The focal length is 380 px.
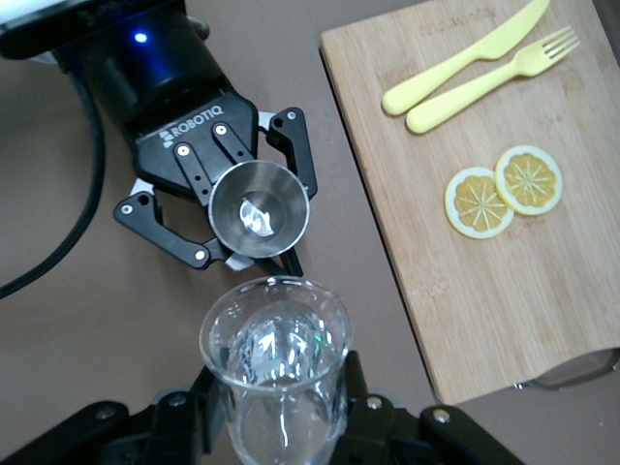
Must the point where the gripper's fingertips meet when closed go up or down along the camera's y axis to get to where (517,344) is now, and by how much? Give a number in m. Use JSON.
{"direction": "down", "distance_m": 0.028}

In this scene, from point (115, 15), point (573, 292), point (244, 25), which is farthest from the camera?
point (244, 25)

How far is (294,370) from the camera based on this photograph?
0.465 feet

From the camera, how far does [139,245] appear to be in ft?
1.047

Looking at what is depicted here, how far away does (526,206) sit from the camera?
0.983 ft

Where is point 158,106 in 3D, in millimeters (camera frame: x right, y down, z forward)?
(-74, -62, 179)

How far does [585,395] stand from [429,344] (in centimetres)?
14.3

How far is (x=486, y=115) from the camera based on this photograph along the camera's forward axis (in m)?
0.312

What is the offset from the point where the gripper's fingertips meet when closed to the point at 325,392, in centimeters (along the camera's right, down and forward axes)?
(1.5, -0.2, -2.8)

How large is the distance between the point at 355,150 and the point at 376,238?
7.7 cm

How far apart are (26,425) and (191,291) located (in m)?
0.172

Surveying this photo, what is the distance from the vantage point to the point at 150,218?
0.189m

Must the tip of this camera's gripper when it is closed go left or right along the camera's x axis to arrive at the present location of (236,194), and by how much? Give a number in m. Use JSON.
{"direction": "left", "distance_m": 0.027}

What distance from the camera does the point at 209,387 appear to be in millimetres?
126

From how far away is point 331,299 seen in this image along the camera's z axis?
0.174 meters

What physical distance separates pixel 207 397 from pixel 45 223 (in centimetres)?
28.7

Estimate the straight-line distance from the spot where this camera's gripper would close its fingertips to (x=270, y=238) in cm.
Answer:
6.4

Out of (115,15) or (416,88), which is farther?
(416,88)

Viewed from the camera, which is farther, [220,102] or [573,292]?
[573,292]

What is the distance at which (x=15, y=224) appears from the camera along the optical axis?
32.0 cm

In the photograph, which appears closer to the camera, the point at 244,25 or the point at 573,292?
the point at 573,292

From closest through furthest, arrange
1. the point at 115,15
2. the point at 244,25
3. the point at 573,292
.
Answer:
the point at 115,15
the point at 573,292
the point at 244,25

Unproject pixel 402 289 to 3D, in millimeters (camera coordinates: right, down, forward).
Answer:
(73, 44, 304)

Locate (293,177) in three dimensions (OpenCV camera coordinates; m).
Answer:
(-0.009, -0.027, 0.178)

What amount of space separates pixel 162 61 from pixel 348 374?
0.514ft

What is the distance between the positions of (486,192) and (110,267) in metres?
0.320

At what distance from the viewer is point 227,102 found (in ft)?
0.636
